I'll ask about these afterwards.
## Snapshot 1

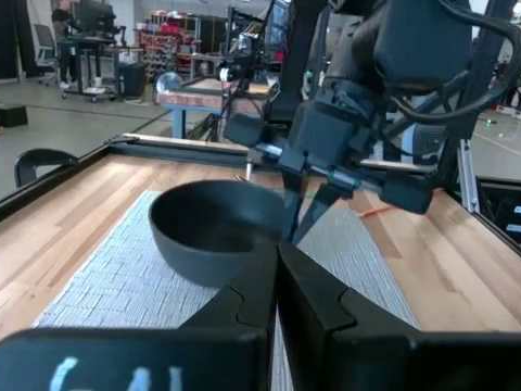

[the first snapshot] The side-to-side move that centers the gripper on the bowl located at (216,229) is 2.0 inches left.
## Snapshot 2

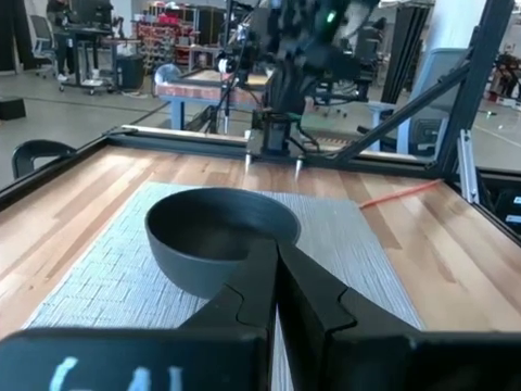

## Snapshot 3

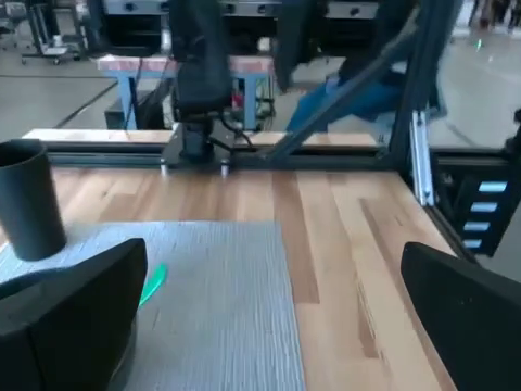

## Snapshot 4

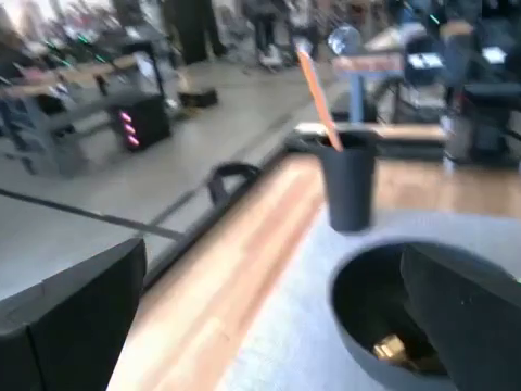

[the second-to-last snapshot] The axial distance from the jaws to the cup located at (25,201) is 10.4 inches.
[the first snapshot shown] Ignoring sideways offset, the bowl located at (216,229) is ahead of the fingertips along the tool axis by 11.0 inches.
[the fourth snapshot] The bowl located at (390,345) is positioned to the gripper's right.
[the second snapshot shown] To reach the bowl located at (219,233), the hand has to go left.
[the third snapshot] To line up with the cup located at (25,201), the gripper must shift left.
